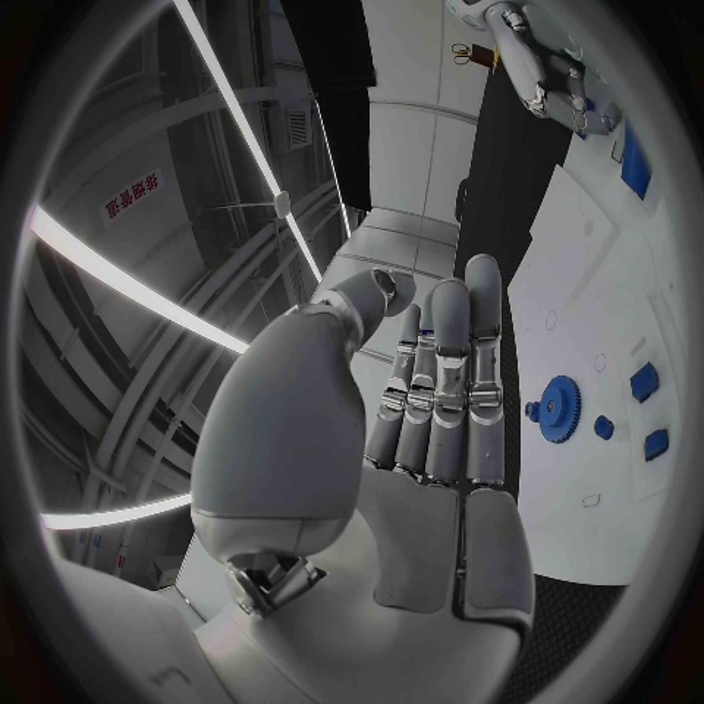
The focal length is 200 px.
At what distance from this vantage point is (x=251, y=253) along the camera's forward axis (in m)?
2.085

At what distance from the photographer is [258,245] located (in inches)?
85.07

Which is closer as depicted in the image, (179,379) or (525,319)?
(525,319)

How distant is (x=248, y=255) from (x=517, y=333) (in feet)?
8.321

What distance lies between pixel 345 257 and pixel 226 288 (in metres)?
1.360

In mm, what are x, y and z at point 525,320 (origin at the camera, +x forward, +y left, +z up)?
(261, -284, 42)

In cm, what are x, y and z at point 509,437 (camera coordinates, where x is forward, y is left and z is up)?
(24.7, -24.2, -10.8)

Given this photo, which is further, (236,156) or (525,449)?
(236,156)

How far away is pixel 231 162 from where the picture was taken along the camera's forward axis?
6.336 ft

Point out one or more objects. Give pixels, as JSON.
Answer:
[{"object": "gear", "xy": [556, 405]}]

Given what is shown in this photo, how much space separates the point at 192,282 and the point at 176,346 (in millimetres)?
666

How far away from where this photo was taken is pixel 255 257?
2.120 m

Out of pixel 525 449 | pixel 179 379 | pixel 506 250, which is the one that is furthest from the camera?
pixel 179 379

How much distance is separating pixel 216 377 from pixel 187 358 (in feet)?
1.442

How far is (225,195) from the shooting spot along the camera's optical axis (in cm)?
207.3

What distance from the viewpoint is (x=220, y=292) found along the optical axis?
187.8 centimetres

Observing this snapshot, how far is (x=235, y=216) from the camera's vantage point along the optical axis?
2153 mm

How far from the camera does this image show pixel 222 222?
6.849ft
